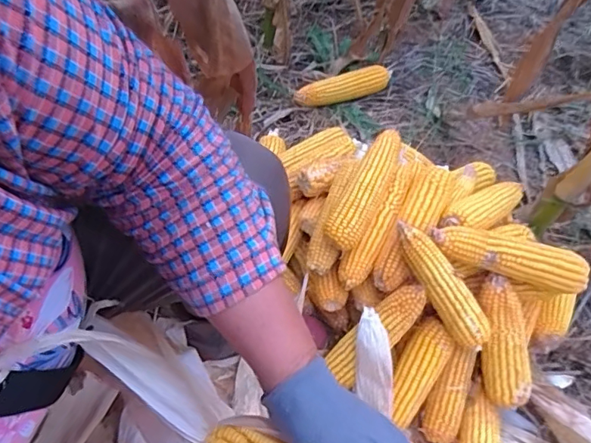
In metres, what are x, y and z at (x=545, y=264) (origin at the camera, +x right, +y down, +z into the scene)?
(0.345, 0.059, 0.670)

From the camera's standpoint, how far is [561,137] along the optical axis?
3.400 feet

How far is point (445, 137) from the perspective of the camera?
3.375 feet

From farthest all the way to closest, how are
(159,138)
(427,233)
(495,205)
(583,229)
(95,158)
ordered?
(583,229)
(495,205)
(427,233)
(159,138)
(95,158)

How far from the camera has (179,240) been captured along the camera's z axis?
13.27 inches

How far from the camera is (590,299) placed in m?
0.858

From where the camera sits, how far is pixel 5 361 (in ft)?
0.997

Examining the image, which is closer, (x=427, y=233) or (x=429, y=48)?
(x=427, y=233)

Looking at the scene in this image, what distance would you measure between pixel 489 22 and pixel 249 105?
961 millimetres

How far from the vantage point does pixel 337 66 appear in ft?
3.660

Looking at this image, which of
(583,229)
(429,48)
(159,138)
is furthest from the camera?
(429,48)

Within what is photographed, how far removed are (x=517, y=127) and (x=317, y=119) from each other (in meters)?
0.449

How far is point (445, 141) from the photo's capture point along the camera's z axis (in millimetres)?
1015

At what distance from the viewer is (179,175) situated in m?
0.331

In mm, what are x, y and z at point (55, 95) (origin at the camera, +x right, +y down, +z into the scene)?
(-124, -65, 250)

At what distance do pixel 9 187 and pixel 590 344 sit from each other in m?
0.849

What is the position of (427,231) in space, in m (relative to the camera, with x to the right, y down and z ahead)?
(0.185, 0.014, 0.678)

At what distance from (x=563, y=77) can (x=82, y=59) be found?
4.164ft

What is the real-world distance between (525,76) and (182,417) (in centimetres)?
73.0

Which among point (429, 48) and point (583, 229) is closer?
point (583, 229)

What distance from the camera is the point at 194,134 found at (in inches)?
13.30

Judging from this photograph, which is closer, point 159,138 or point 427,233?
point 159,138

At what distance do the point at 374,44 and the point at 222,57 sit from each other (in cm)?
90.0
